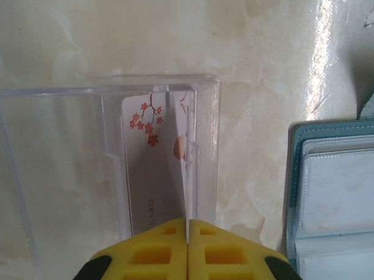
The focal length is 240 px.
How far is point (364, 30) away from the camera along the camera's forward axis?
0.439 ft

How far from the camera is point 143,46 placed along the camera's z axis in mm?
132

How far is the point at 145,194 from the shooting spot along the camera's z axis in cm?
10.2

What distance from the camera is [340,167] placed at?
0.15m

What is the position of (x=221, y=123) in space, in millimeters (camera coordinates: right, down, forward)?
(21, -10, 147)

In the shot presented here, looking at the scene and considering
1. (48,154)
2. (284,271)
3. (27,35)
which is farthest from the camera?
(48,154)

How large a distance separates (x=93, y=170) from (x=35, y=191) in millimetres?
42

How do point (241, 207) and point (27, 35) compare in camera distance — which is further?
point (241, 207)

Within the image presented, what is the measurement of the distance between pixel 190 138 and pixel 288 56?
0.07 m

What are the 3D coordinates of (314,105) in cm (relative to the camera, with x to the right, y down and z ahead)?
(7.7, -2.1, 14.5)

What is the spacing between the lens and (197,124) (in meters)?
0.14

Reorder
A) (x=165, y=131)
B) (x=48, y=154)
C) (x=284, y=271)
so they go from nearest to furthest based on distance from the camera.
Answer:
(x=284, y=271) < (x=165, y=131) < (x=48, y=154)

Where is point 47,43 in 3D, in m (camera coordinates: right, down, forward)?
(-0.075, -0.052, 0.129)

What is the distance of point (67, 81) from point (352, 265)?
0.707ft

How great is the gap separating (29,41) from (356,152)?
7.79 inches

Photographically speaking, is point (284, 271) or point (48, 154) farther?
point (48, 154)

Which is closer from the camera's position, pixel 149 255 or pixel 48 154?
pixel 149 255

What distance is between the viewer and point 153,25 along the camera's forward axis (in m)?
0.13

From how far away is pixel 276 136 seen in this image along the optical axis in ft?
0.49

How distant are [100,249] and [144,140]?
0.376 ft

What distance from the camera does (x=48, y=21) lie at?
0.13 metres

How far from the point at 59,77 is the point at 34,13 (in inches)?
1.32

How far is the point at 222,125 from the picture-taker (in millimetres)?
147
